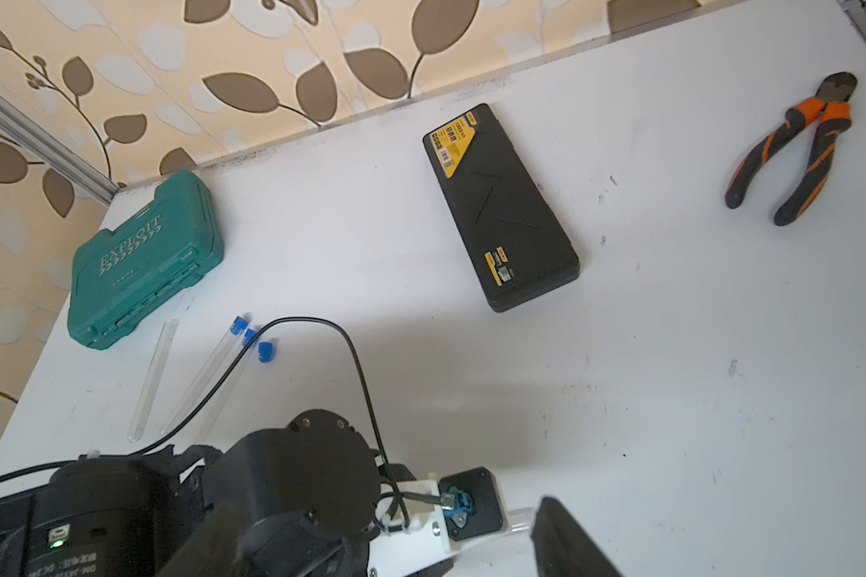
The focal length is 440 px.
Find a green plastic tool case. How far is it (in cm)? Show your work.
Location: (146, 259)
Edge pixels: (68, 319), (212, 206)
Size in pixels = √((212 − 68)² + (319 − 206)²) = 183 px
True size ≈ 26.2 cm
Distance = focal length × true size / size in pixels = 440 × 26.2 / 183 = 63.0 cm
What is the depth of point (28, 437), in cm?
64.8
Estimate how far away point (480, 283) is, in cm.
43.3
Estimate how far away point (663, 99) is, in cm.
47.8
